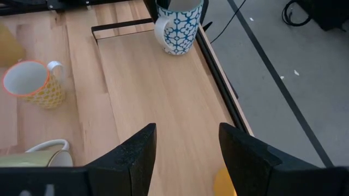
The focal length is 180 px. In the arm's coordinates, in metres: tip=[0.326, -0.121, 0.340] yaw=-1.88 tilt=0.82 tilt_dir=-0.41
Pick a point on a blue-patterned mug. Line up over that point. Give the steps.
Blue-patterned mug: at (179, 24)
Where the gripper would land: (166, 164)
Offset right in the picture ≈ 0.012 m
Offset up in the picture ≈ 0.206 m
Picture right, in the arm's axes = (cos(yaw), sin(yaw)) = (cos(-1.88), sin(-1.88)) = (-0.304, -0.953)
Picture up, in the arm's axes = (-sin(yaw), cos(yaw)) = (0.953, -0.304)
Move = offset right · picture right + offset up · picture up = 0.012 · (-0.304, -0.953) + 0.206 · (0.953, -0.304) = (0.193, -0.074) m
New position = tip + move = (0.326, -0.121) + (0.193, -0.074) = (0.519, -0.195) m
Length of the move = √(0.193² + (-0.074)²) = 0.207 m
Lined up already (within 0.02 m)? 0.207 ≥ 0.02, so no
